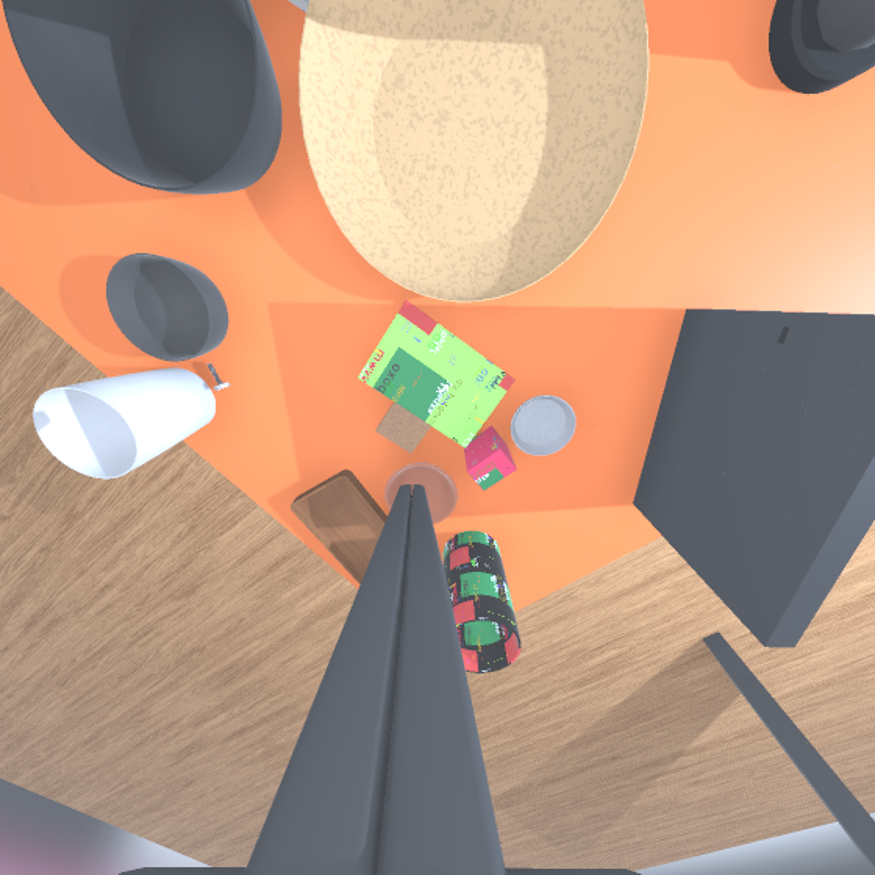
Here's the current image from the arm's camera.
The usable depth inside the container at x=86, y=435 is 0.10 m.
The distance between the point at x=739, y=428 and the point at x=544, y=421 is 0.16 m.
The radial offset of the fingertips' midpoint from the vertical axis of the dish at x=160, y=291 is 0.25 m.
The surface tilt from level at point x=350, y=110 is 23 degrees.
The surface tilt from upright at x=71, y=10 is 14 degrees.
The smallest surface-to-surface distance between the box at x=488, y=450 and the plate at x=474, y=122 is 0.13 m.
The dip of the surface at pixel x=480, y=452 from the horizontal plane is 89 degrees.
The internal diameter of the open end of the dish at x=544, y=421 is 0.07 m.
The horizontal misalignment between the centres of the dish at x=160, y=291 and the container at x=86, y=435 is 0.09 m.
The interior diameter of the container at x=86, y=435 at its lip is 0.08 m.
